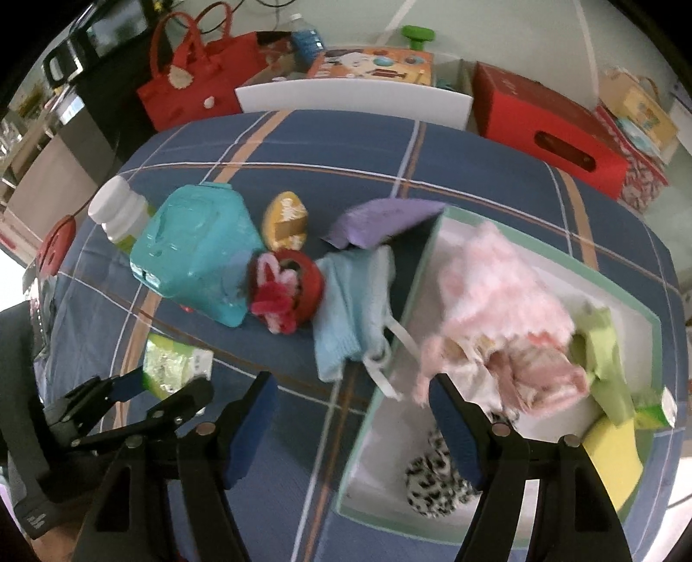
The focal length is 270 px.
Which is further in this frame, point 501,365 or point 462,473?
point 501,365

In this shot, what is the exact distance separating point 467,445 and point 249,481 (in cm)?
16.3

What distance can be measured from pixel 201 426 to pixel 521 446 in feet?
0.331

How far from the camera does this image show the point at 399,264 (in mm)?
210

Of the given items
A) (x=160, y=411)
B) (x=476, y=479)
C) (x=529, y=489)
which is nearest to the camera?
(x=476, y=479)

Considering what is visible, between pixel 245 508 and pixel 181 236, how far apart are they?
19.6cm

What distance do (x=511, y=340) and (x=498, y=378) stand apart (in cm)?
2.2

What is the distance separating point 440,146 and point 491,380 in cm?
28.1

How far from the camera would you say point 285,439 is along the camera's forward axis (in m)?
0.166

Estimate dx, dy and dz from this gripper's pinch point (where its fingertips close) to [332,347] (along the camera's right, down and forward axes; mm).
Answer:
(-12, -10, 33)

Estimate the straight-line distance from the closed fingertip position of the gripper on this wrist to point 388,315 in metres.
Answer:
0.049

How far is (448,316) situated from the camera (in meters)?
0.145

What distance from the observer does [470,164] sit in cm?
25.8

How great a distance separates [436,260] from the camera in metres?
0.203

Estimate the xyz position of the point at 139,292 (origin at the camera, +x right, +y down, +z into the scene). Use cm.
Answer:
(-23.0, -1.3, 22.2)

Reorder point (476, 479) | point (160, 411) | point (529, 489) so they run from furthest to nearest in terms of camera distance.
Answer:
point (529, 489) > point (160, 411) > point (476, 479)

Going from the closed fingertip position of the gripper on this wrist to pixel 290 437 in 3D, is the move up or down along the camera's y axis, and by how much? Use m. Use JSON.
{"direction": "down", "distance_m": 0.056}

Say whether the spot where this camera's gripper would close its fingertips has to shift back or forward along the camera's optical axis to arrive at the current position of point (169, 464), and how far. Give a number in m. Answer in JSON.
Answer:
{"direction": "back", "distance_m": 0.072}

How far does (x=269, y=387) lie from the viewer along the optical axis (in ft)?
0.335

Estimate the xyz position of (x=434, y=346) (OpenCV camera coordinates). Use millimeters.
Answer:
(44, 22, 135)

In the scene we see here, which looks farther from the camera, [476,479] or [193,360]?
[193,360]

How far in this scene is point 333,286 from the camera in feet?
0.605

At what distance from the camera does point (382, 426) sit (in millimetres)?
164

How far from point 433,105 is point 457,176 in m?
0.170

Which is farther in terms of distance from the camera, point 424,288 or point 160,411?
point 424,288

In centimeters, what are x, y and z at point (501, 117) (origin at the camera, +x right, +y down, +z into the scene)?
(25.2, -31.3, 30.8)

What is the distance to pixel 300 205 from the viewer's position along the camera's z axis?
20.6 centimetres
